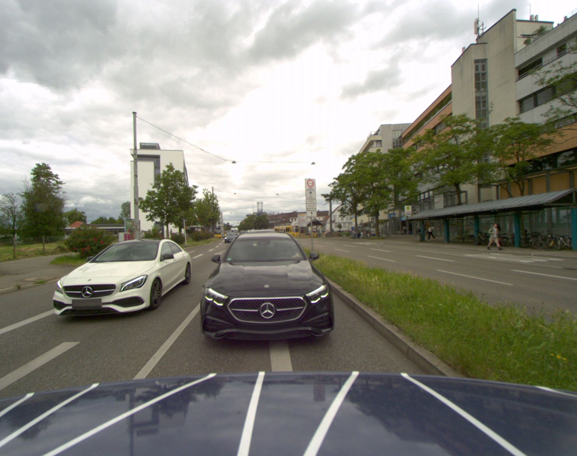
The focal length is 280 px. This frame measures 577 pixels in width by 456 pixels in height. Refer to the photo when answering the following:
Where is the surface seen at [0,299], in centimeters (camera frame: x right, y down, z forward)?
(-800, 199, 688)

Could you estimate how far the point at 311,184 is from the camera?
1464 centimetres

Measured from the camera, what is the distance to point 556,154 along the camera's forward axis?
28.7 m

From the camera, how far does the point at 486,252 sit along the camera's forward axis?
20.8m

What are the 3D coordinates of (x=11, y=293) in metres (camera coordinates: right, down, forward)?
(-8.06, 1.90, 7.24)

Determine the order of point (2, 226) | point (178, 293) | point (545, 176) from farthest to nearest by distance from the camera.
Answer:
point (2, 226) > point (545, 176) > point (178, 293)

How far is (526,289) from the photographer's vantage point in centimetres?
845

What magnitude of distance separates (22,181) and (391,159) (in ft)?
190

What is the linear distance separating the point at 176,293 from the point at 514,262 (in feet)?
55.6

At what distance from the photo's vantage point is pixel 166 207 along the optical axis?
26159 millimetres

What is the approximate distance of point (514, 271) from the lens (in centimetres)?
1227

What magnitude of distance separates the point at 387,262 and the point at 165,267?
37.5ft

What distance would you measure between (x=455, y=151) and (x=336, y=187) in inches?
627

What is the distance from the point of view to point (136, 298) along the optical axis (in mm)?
4771

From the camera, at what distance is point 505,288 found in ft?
27.3

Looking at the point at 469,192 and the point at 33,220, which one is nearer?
the point at 469,192

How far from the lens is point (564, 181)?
2782cm

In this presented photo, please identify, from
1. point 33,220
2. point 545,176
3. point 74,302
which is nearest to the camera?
point 74,302

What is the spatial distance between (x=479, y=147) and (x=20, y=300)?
117 ft

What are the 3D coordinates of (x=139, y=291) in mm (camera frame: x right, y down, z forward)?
(-2820, 1190, 4909)

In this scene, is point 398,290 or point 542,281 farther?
point 542,281

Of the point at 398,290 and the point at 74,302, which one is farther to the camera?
the point at 398,290

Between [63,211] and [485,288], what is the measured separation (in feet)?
209
